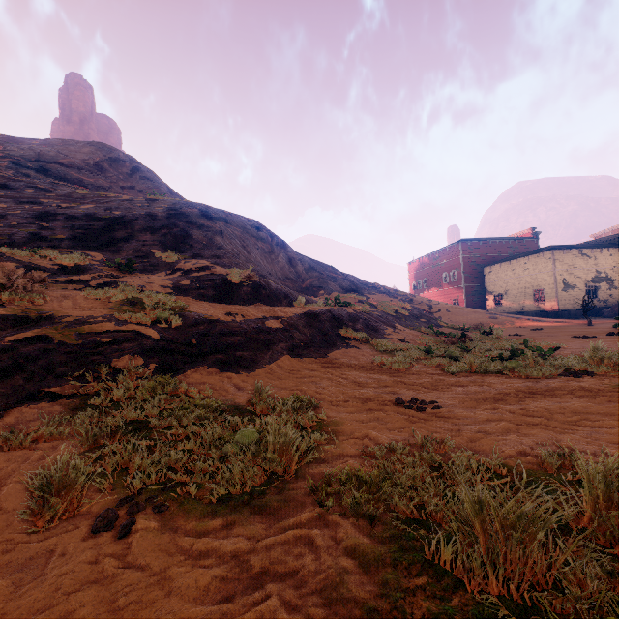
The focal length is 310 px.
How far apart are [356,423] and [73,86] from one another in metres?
101

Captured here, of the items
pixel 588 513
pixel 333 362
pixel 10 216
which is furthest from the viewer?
pixel 10 216

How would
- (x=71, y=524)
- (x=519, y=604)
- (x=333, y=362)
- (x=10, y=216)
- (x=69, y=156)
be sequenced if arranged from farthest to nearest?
(x=69, y=156)
(x=10, y=216)
(x=333, y=362)
(x=71, y=524)
(x=519, y=604)

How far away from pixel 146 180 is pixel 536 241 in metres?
50.3

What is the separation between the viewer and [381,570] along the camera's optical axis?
1584mm

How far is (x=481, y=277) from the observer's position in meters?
42.6

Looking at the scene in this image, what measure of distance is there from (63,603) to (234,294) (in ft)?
32.2

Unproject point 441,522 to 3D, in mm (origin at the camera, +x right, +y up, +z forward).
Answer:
(810, -1309, 1899)

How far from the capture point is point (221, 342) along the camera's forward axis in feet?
21.2

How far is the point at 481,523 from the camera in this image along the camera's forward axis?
5.11ft

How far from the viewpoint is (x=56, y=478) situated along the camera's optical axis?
7.24 ft

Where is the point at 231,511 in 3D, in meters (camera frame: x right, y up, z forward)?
(-0.53, -1.37, 2.11)

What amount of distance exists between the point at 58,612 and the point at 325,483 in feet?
5.23

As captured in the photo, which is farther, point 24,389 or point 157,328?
point 157,328

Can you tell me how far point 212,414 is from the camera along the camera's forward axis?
3.90 meters

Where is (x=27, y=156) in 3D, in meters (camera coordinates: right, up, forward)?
(-21.01, 11.42, 23.06)

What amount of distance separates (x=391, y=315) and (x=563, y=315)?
82.1 ft

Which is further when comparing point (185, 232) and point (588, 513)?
point (185, 232)

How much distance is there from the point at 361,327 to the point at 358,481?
9.04m

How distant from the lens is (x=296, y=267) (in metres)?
24.9

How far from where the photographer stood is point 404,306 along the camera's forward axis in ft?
73.6

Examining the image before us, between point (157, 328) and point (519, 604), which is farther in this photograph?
point (157, 328)

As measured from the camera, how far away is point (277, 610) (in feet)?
4.48
